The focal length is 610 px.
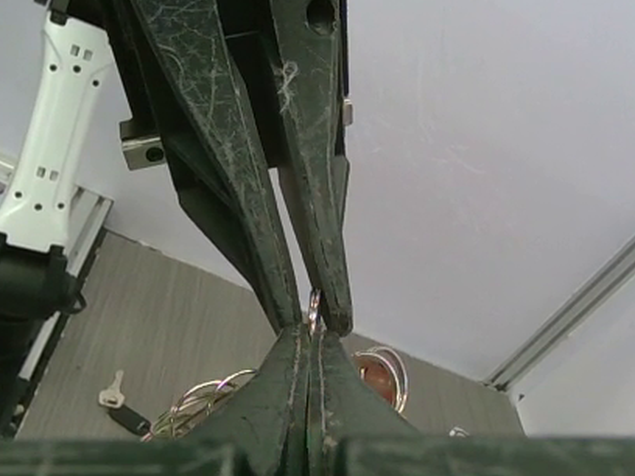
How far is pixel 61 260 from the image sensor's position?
53.2 cm

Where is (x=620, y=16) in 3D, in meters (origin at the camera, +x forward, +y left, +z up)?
(0.747, -0.367, 0.268)

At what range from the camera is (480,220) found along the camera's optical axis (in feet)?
2.96

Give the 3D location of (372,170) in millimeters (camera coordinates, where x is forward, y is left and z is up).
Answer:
(856, -77, 93)

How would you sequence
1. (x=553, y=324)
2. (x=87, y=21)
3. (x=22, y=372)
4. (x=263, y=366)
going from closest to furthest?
(x=263, y=366)
(x=87, y=21)
(x=22, y=372)
(x=553, y=324)

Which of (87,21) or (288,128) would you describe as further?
(87,21)

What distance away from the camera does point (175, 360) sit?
717mm

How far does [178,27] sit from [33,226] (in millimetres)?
422

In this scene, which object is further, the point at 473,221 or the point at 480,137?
the point at 473,221

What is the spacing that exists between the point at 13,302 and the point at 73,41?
223 mm

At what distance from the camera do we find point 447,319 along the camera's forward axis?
1.01 metres

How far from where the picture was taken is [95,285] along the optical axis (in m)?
0.74

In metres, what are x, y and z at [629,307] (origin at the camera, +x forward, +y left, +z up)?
(0.908, -0.469, -0.104)

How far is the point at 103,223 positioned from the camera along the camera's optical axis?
2.900 ft

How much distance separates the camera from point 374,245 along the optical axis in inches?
36.38

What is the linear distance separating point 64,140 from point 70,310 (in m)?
0.17

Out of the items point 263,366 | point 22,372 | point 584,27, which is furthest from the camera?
point 584,27

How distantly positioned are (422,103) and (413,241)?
0.21 metres

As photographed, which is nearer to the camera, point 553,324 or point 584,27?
point 584,27

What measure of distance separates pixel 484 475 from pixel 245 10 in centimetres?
16.1

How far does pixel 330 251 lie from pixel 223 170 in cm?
3.4

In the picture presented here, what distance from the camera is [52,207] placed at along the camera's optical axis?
1.706 ft

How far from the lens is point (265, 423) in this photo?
8.5cm
